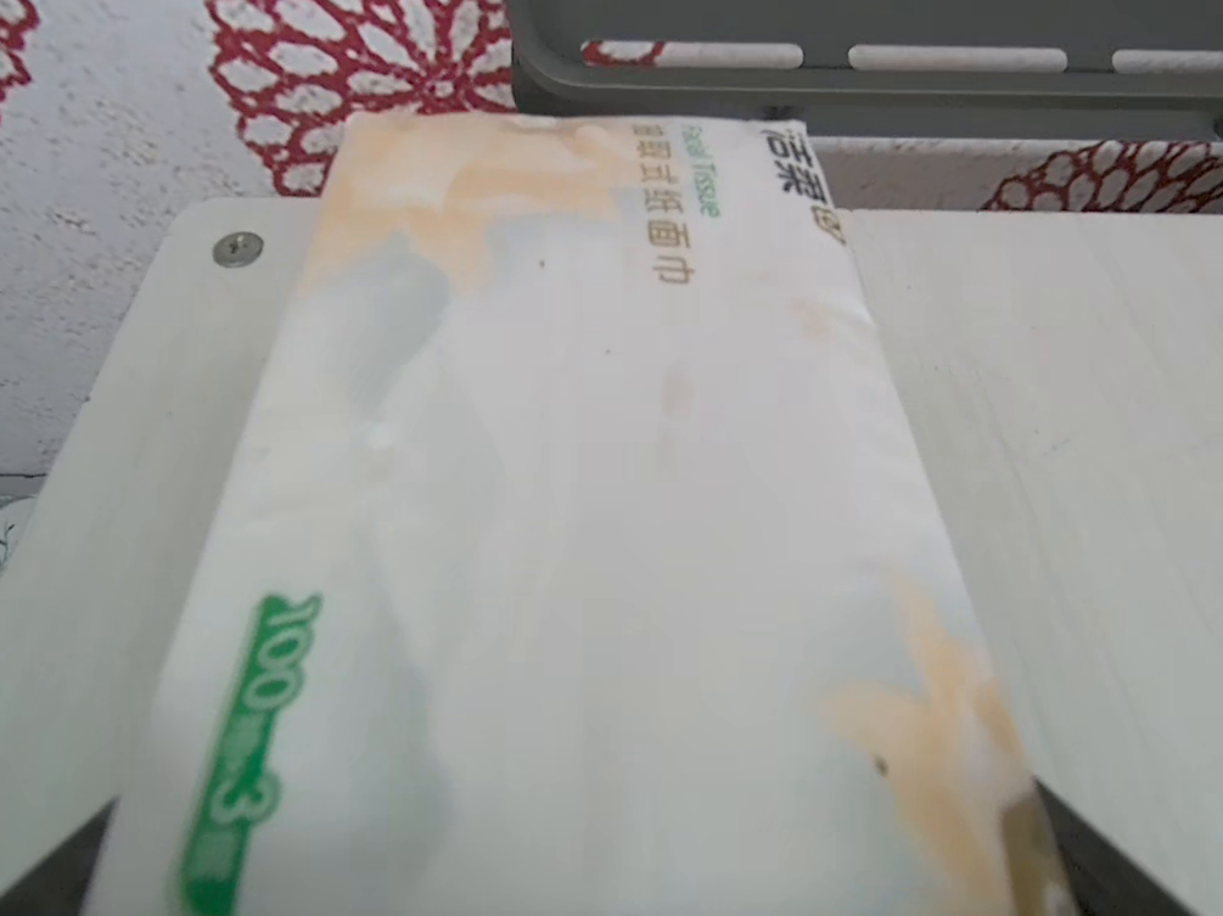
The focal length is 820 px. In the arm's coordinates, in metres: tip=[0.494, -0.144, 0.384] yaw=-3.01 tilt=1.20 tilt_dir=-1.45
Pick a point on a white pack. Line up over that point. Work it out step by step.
White pack: at (567, 448)
Spot straight below the gripper: (603, 810)
Gap right in the image ≈ -0.005 m
Gap up in the image ≈ 0.029 m
Image right, in the arm's axes = (cos(yaw), sin(yaw)) = (cos(-3.01), sin(-3.01)) = (-0.991, -0.131)
Image up, in the arm's axes = (-sin(yaw), cos(yaw)) = (0.131, -0.991)
Move = gap right * image right + gap up * image up = -0.005 * (-0.991, -0.131) + 0.029 * (0.131, -0.991) = (0.009, -0.028) m
Target = tip + move = (0.494, -0.144) + (0.009, -0.028) = (0.503, -0.172) m
Distance to move = sqrt(0.009^2 + (-0.028)^2) = 0.029 m
Lined up before moving (within 0.02 m)? 0.029 >= 0.02, so no
